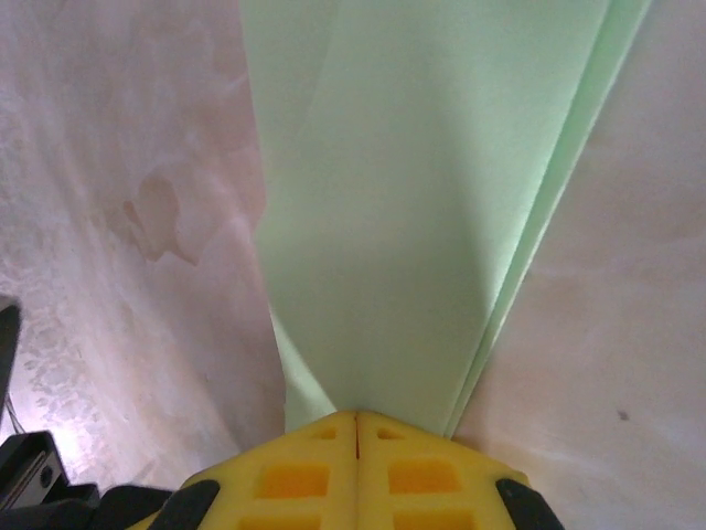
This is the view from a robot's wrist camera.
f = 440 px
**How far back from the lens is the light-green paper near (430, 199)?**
roughly 7.0 cm

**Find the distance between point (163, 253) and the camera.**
roughly 13.7 cm

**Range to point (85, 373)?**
roughly 24.8 cm

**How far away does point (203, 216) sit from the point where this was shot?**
roughly 11.5 cm

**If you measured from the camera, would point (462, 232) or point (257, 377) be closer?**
point (462, 232)

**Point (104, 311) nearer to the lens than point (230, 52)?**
no

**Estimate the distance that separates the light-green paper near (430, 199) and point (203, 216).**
roughly 6.9 cm

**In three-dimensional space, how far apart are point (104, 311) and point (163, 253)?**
roughly 8.0 cm

